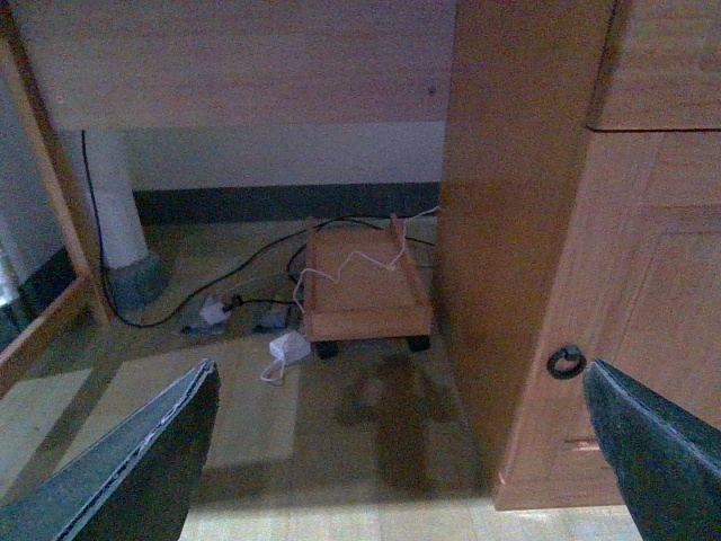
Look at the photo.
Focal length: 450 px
Q: What's the distance to the white adapter @ (290,348) from the camera position? Give it in cm. Answer in JSON.
A: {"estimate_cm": 89.8}
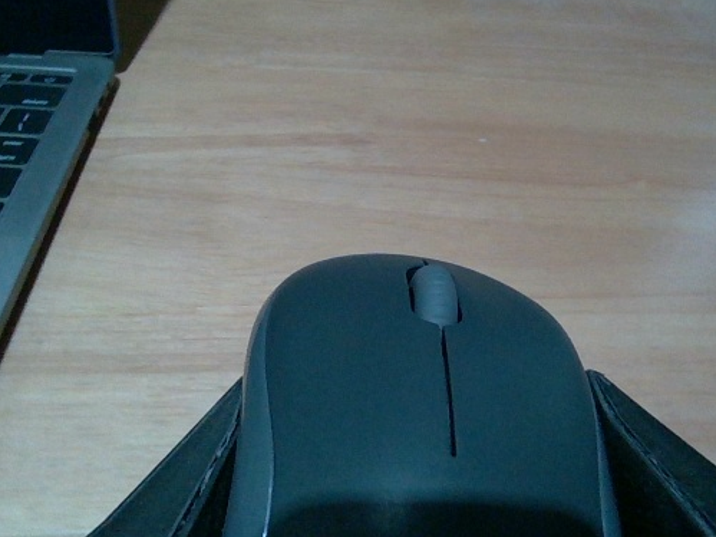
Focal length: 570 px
Q: What's the distance to pixel (369,239) from the camera position? Give it in cm. Answer in JSON.
A: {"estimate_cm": 22.9}
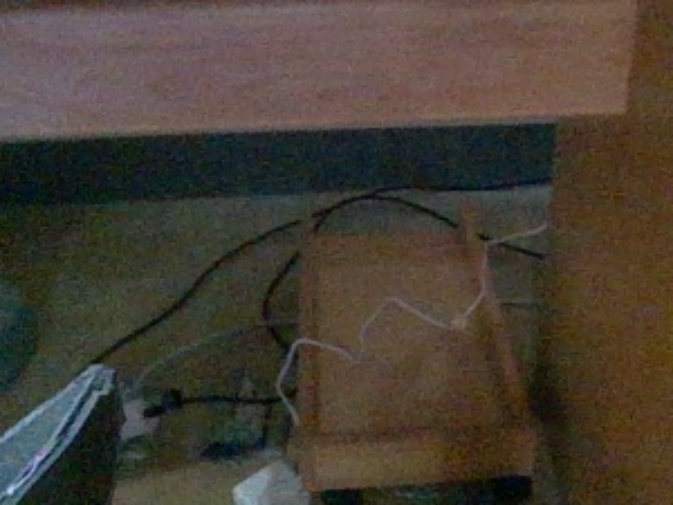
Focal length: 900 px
Q: What's the distance to the small wooden wheeled box @ (409,362) from the camera position? Give it in cm. Answer in JSON.
A: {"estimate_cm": 116.2}
